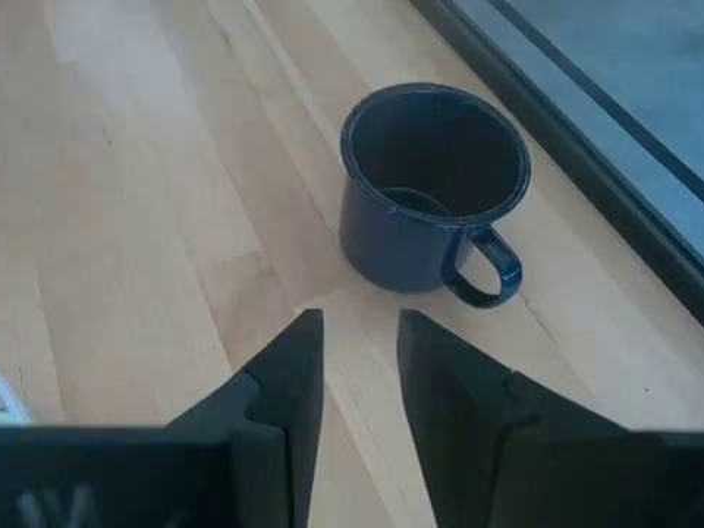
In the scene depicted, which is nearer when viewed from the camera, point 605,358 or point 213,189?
point 605,358

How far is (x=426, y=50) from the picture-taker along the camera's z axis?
44.8 cm

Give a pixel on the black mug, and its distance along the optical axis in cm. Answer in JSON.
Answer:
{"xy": [433, 173], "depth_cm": 32.8}

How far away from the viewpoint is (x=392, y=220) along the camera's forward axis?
254mm

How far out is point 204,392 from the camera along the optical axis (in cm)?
26.6

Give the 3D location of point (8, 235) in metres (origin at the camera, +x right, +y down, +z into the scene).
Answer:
(-0.229, -0.019, 0.297)

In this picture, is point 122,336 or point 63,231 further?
point 63,231

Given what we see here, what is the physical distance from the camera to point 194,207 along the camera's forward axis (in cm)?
32.7

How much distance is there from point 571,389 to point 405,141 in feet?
0.60

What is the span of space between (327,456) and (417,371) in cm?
19.1

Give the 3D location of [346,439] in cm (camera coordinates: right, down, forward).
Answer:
(-0.3, 9.8, 26.5)

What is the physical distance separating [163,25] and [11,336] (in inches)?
12.15

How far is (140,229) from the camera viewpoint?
313 millimetres

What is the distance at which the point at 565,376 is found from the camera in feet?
0.99

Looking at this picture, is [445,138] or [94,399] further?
[445,138]

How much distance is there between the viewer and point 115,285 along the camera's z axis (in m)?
0.29

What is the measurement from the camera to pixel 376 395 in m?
0.28

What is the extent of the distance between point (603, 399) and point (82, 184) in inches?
14.63
